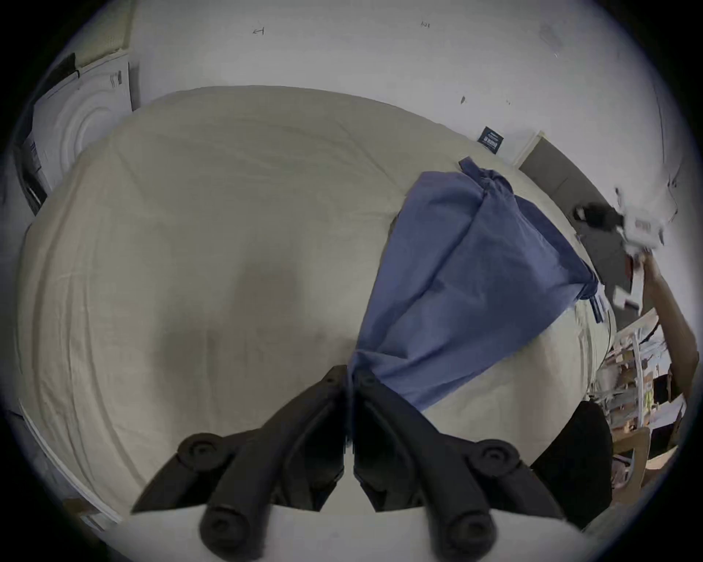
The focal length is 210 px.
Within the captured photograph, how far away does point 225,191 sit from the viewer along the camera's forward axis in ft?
0.561

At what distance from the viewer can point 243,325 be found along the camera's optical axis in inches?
4.98

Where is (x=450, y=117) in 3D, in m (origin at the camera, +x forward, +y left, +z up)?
(0.760, -0.504, 0.842)

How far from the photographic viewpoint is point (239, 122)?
264 mm

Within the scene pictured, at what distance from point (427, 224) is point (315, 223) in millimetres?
125

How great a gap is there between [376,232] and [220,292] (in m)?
0.145

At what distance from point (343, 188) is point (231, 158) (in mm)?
150

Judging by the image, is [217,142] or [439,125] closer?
[217,142]

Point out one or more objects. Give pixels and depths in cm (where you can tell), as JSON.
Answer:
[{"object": "shirt", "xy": [469, 273]}, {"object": "pale olive-beige sheet", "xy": [189, 229], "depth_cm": 14.1}]

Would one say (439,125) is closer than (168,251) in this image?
No

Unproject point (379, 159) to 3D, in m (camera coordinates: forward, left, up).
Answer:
(0.281, -0.042, 0.188)

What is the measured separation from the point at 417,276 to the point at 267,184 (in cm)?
17.6

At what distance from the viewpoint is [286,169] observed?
8.18 inches

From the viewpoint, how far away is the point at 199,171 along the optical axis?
0.178 m

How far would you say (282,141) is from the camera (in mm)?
245

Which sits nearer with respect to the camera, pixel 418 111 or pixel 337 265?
pixel 337 265

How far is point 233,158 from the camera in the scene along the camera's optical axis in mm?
201

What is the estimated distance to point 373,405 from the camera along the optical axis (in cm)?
7.4
